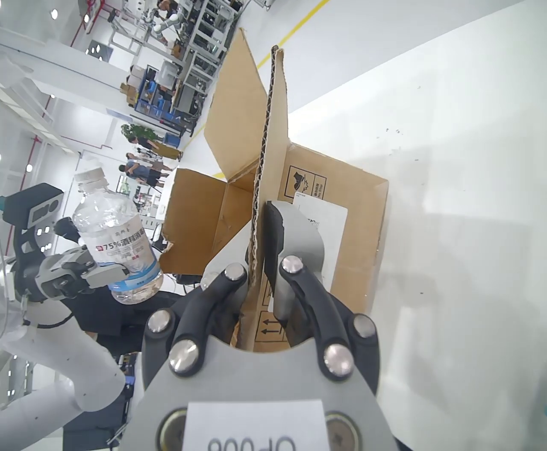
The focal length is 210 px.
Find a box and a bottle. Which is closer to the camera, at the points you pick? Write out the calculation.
Box: at (263, 166), depth ≈ 11.7 cm
Bottle: at (107, 220), depth ≈ 24.2 cm
Compare the depths: 11.7 < 24.2
Answer: box
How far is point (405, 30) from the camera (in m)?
0.966
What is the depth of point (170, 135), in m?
5.596
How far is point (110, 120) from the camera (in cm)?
574.8
